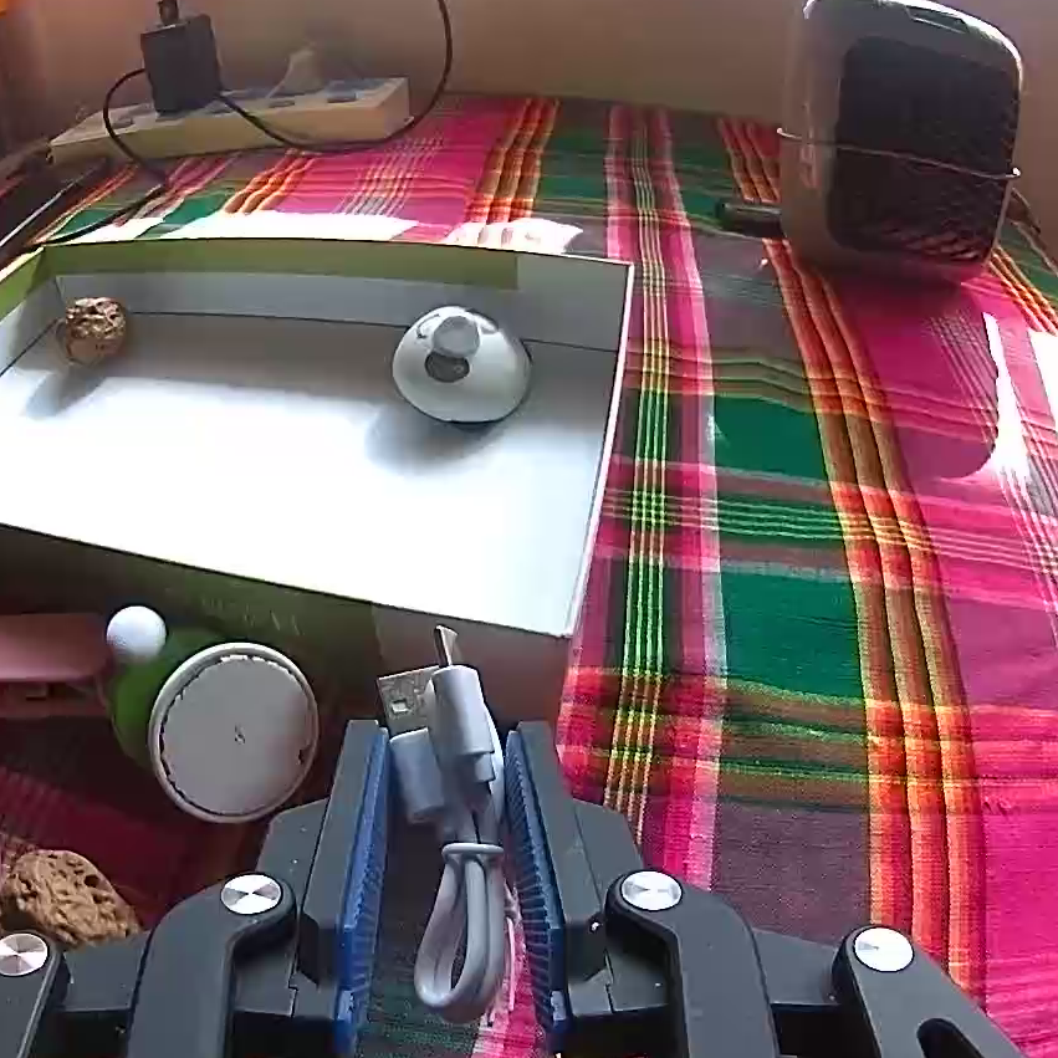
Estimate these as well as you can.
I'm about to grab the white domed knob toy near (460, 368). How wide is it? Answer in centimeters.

4.1 cm

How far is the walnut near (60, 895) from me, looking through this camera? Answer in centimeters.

11.5 cm

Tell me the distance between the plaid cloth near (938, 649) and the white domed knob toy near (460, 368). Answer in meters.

0.156 m

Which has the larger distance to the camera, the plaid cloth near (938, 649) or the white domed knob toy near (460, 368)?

the white domed knob toy

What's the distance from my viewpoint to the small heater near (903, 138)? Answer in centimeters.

24.0 cm

